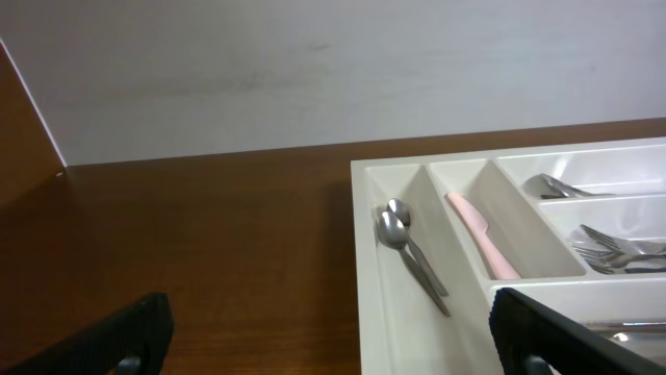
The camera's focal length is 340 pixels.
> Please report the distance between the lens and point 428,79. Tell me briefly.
Seen from the camera, point 428,79 lies at a depth of 570 millimetres.
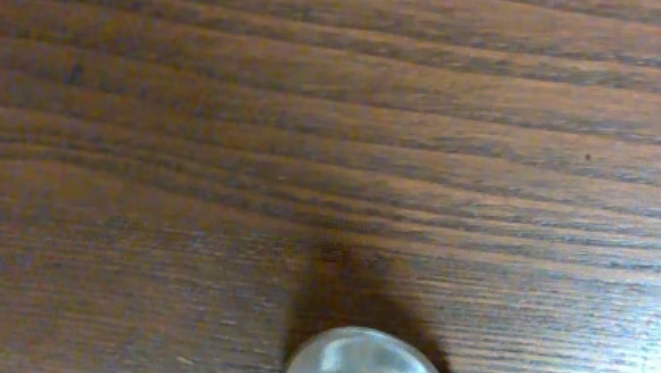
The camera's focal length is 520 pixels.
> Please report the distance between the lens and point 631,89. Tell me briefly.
Seen from the camera, point 631,89 lies at a depth of 80 millimetres.
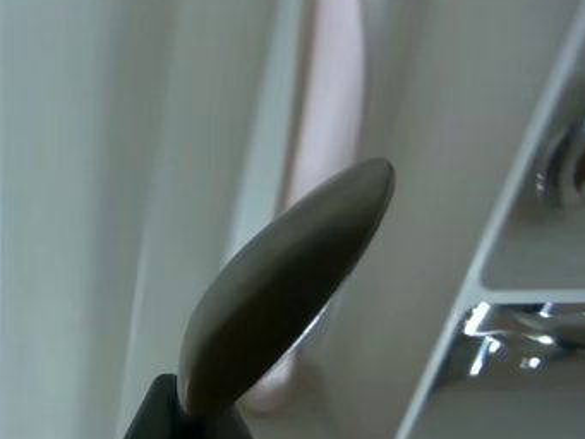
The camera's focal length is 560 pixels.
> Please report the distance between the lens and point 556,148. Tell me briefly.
Seen from the camera, point 556,148 lies at a depth of 220 millimetres.
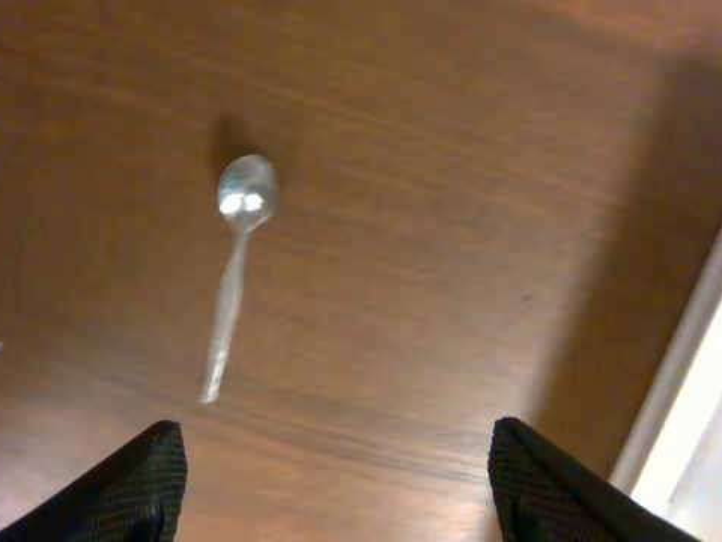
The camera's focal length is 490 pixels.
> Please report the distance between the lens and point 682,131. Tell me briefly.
Seen from the camera, point 682,131 lies at a depth of 267 millimetres.
